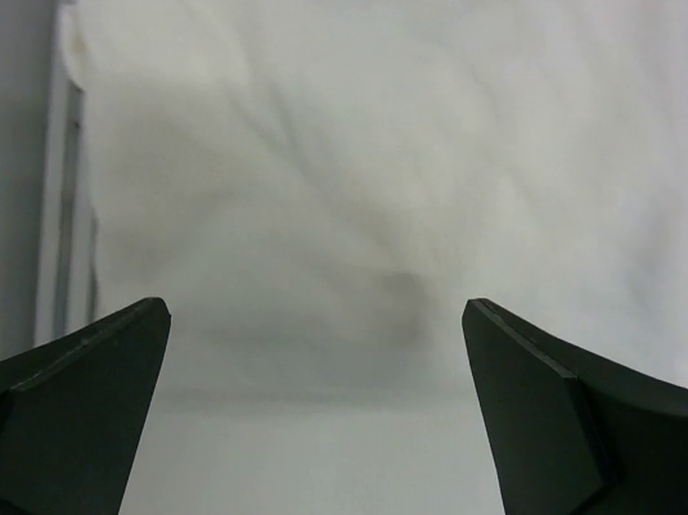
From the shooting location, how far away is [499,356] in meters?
0.121

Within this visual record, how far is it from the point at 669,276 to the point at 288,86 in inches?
6.45

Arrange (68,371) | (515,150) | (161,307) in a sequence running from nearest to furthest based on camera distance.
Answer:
(68,371) → (161,307) → (515,150)

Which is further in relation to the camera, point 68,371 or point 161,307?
point 161,307

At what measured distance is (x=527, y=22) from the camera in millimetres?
190

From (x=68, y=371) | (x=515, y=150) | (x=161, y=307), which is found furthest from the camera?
(x=515, y=150)

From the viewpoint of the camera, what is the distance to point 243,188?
19.2 centimetres

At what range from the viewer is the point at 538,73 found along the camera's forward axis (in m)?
0.189

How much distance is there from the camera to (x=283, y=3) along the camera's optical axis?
0.189 metres

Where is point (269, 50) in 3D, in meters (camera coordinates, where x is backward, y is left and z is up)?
(-0.188, 0.028, 0.078)

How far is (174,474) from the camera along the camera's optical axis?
219 mm

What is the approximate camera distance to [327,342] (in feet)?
0.670

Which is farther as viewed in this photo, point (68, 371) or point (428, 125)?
point (428, 125)

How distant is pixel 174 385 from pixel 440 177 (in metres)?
0.140

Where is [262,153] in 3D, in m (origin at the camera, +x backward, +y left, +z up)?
(-0.189, 0.031, 0.039)

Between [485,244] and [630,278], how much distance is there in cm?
6.0

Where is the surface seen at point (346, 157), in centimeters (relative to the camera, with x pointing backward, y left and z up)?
(-19.0, -0.1, 3.8)

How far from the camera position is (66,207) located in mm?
228

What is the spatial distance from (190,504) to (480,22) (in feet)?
0.764

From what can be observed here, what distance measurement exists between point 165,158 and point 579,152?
0.158 m

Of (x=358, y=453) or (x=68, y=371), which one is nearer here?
(x=68, y=371)

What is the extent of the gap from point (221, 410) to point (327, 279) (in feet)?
0.249

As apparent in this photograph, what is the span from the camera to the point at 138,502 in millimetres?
221
